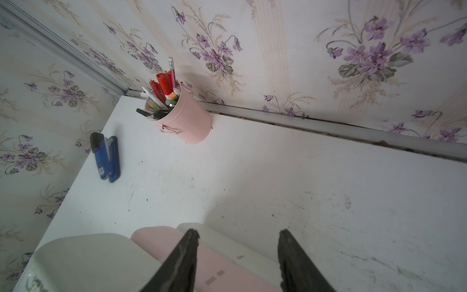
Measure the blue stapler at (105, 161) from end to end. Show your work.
True size ≈ 13.4 cm
Edge pixels: (103, 134), (107, 178)
Apparent size = sqrt((107 - 103)^2 + (178 - 134)^2) = 44 px
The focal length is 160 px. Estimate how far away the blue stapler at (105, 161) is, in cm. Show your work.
Distance from the camera = focal length * true size / apparent size = 160 * 13.4 / 44 = 48.7 cm
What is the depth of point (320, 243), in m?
0.246
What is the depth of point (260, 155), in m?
0.329
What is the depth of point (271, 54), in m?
0.248
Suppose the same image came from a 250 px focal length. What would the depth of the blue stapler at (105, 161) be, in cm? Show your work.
Distance from the camera = focal length * true size / apparent size = 250 * 13.4 / 44 = 76.1 cm
